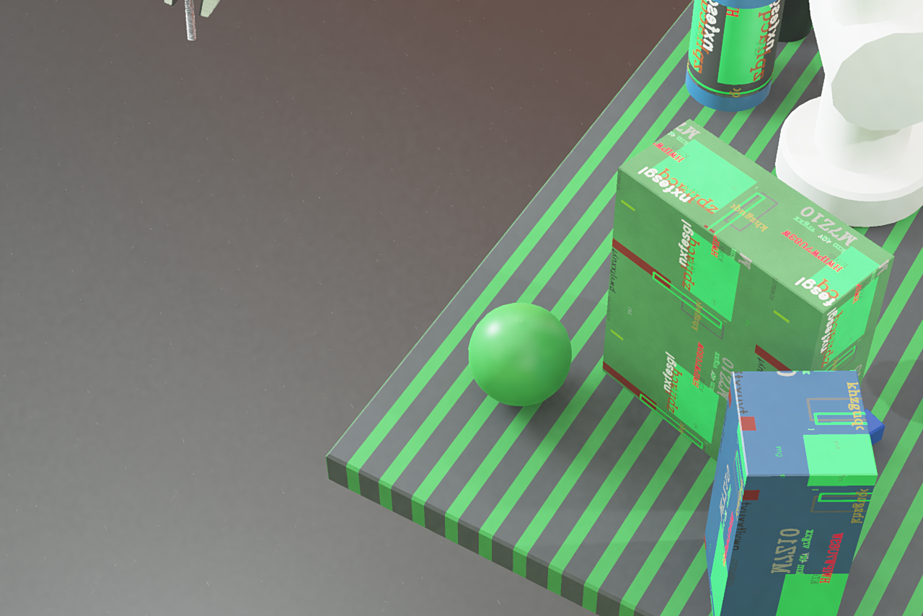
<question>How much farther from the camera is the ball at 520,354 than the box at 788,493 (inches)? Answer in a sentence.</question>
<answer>Subtracting the depth of the box at 788,493 from that of the ball at 520,354 gives 7.4 inches.</answer>
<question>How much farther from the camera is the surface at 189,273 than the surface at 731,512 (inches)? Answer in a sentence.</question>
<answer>Subtracting the depth of the surface at 731,512 from that of the surface at 189,273 gives 60.0 inches.</answer>
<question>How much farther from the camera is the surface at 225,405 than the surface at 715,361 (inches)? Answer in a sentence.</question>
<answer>Subtracting the depth of the surface at 715,361 from that of the surface at 225,405 gives 49.8 inches.</answer>
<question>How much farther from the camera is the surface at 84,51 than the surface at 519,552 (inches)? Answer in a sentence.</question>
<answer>Subtracting the depth of the surface at 519,552 from that of the surface at 84,51 gives 68.4 inches.</answer>
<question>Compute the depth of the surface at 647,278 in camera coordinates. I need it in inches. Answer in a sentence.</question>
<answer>In camera coordinates, the surface at 647,278 has a depth of 42.5 inches.</answer>
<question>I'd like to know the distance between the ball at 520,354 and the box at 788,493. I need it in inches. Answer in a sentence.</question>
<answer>The box at 788,493 lies at a distance from the ball at 520,354 of about 9.6 inches.</answer>
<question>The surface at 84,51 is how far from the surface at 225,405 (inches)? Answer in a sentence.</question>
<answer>In the real scene, the surface at 225,405 and the surface at 84,51 are separated by 31.8 inches, point to point.</answer>
